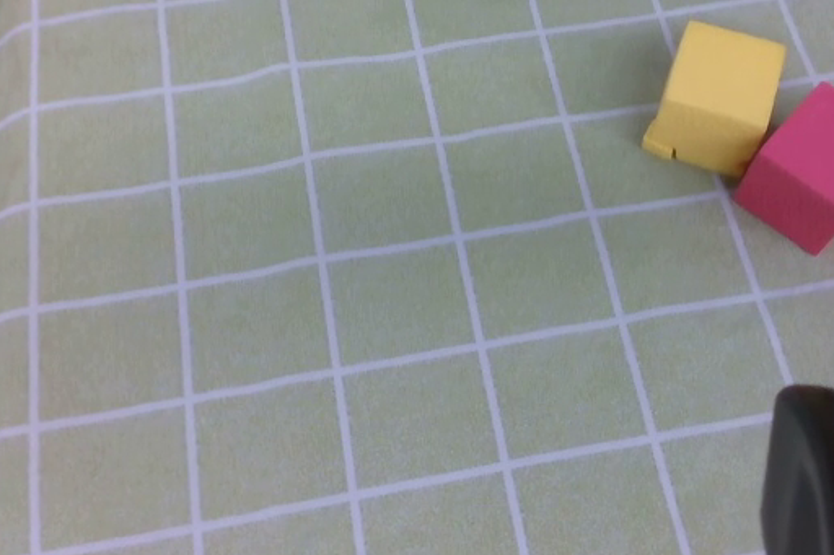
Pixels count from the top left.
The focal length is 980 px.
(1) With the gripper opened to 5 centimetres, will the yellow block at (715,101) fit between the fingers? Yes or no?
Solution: yes
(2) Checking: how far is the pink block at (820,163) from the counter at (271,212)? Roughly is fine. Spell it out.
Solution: nineteen centimetres
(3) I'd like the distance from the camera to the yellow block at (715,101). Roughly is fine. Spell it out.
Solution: thirty-three centimetres
